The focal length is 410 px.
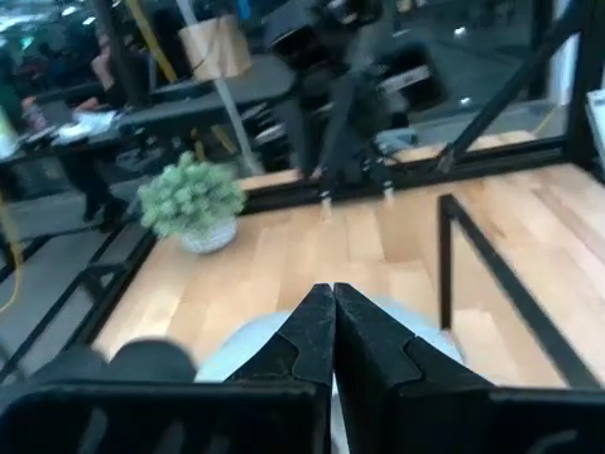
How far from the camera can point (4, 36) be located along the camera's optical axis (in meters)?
3.085

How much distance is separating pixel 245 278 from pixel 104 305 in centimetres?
20.2

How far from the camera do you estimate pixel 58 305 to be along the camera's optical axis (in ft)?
7.127

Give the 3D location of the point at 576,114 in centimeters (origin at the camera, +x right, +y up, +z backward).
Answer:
(42.9, 17.6, -64.3)

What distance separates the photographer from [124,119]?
1.079 m

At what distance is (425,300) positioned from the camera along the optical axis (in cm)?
47.0

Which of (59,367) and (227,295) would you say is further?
(227,295)

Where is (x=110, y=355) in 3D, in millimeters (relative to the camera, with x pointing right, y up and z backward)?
(-235, -158, -492)

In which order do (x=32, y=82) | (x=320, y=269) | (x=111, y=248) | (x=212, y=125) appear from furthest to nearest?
(x=32, y=82)
(x=111, y=248)
(x=212, y=125)
(x=320, y=269)

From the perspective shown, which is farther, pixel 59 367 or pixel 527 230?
pixel 527 230

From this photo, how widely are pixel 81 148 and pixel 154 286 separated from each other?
1.575m

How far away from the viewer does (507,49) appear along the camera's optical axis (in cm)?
349.5

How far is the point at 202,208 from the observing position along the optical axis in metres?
0.597

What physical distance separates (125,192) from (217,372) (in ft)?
9.332

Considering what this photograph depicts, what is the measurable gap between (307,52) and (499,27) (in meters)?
3.814

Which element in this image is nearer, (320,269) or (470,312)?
(470,312)

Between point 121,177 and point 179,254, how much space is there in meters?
2.535

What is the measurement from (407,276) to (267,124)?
0.258 metres

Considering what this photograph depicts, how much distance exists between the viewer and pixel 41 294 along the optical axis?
2319 mm

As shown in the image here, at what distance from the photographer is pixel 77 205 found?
11.156 feet

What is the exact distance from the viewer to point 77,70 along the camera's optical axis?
3.202m

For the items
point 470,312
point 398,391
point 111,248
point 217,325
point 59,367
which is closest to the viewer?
point 398,391

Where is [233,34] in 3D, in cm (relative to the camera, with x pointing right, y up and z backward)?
(-21.0, 57.9, -123.1)
